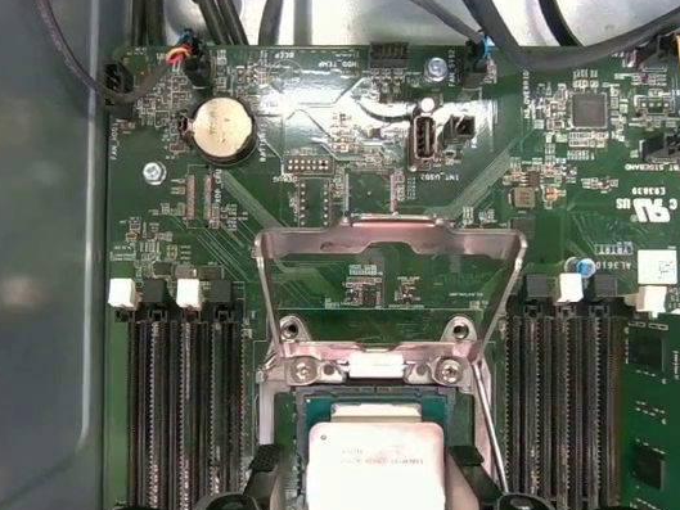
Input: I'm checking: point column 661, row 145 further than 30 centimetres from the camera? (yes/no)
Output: No
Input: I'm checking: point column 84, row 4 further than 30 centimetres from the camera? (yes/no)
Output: No
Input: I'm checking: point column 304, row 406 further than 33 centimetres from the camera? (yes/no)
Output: No
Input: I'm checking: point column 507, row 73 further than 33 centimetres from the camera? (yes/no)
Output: No
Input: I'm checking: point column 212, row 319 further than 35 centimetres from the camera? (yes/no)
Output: No
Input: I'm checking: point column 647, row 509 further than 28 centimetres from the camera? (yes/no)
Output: No
